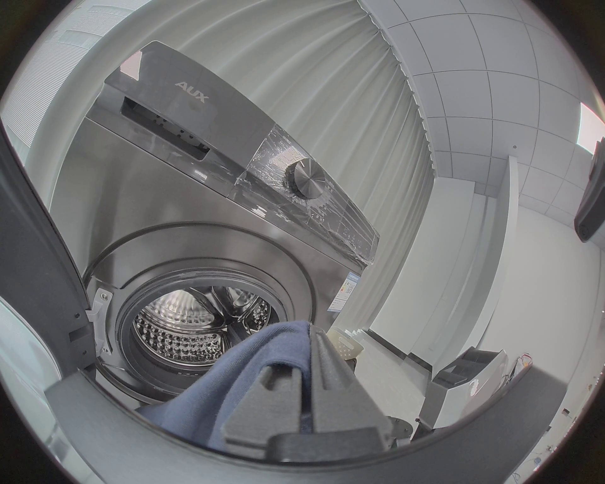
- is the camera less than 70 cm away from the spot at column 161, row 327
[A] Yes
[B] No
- [A]
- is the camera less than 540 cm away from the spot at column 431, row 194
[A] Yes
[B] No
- [A]
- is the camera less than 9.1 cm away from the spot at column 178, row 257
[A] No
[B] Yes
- [A]
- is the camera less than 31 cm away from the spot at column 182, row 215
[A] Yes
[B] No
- [A]
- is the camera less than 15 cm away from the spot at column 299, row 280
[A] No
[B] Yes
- [A]
